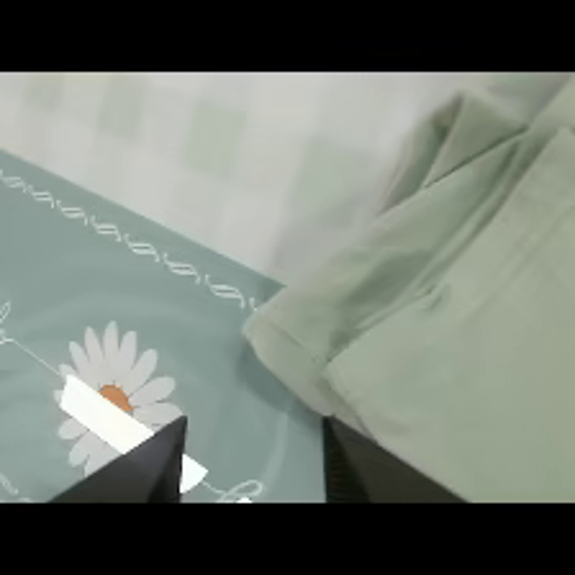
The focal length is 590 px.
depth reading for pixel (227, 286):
34 cm
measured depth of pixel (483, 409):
27 cm
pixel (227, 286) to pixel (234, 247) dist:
2 cm
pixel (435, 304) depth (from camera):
28 cm
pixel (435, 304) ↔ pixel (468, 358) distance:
3 cm
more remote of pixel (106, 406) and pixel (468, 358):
Pixel (106, 406)
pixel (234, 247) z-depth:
33 cm
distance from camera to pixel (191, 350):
35 cm
